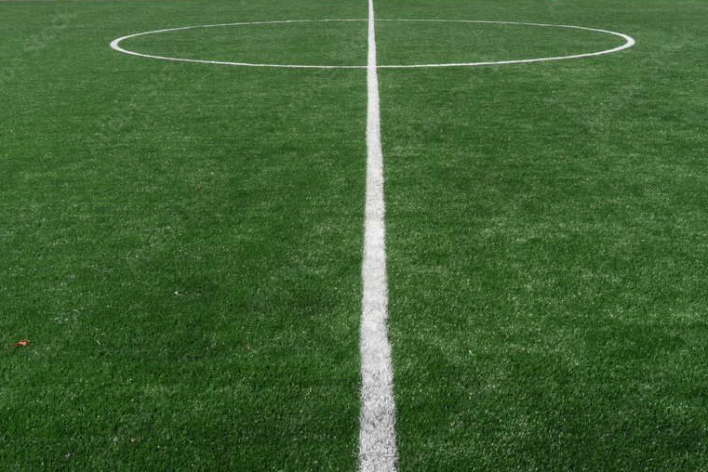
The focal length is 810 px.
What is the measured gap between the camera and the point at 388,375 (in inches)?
138

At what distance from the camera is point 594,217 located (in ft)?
18.0

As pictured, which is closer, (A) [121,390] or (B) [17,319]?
(A) [121,390]

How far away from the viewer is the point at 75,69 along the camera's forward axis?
12.5m

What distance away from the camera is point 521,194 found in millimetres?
5991

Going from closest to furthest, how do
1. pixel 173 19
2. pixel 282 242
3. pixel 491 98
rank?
1. pixel 282 242
2. pixel 491 98
3. pixel 173 19

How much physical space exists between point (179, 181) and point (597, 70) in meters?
7.63

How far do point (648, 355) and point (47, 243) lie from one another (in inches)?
142

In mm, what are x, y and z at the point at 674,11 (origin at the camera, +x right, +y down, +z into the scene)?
(8912, -6237, 22382)

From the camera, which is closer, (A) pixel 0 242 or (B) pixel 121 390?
(B) pixel 121 390

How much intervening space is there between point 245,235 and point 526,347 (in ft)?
7.13

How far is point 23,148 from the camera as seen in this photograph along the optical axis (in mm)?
7631

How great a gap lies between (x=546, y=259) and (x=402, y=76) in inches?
280

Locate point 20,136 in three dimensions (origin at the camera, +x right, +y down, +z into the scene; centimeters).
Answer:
(-326, -98, 810)

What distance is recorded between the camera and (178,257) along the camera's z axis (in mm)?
4849

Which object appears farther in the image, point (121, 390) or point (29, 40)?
point (29, 40)

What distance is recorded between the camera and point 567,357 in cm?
362

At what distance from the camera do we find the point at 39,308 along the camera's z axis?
13.8ft

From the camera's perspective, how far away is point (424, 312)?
4.11 metres

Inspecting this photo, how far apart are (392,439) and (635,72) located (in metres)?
9.97

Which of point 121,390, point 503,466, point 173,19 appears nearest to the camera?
point 503,466

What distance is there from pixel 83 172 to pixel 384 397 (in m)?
4.33

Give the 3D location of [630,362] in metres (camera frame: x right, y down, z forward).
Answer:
(1.23, 0.56, 3.55)
